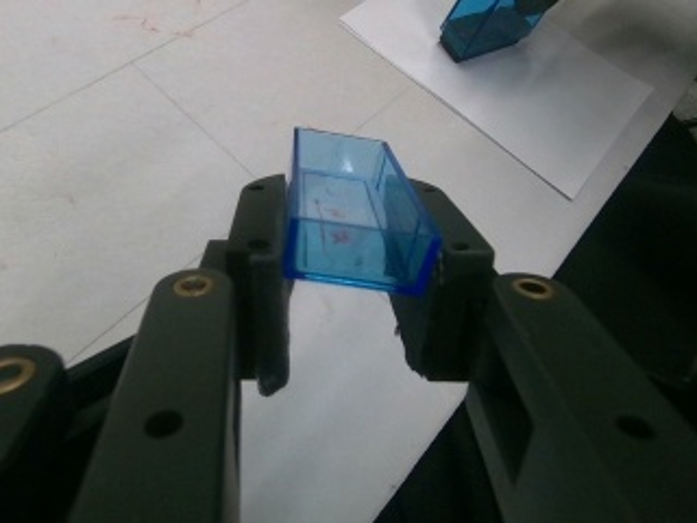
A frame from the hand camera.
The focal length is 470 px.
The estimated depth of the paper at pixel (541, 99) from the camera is 26 cm.
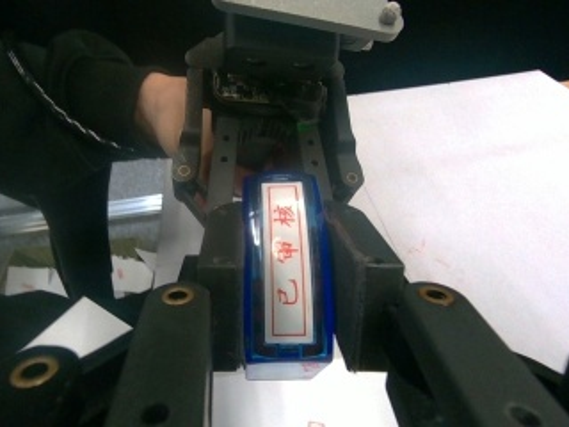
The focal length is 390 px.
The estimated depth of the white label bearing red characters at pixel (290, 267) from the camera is 9 cm.
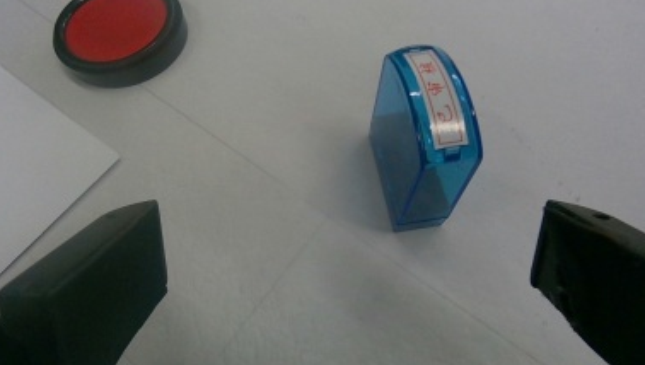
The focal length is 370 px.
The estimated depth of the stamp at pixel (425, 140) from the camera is 11 cm.
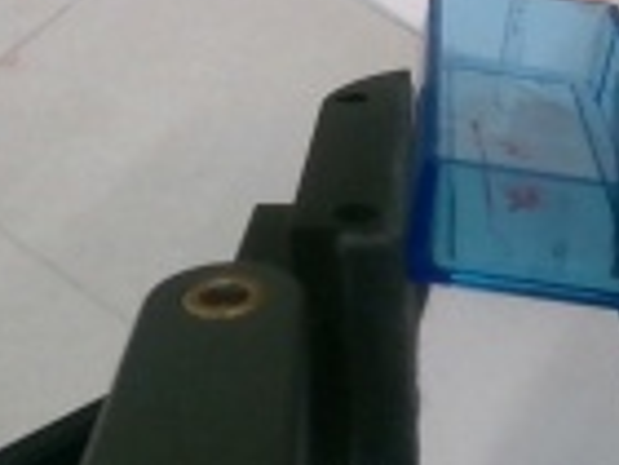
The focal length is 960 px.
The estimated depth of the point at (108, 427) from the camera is 6 cm.
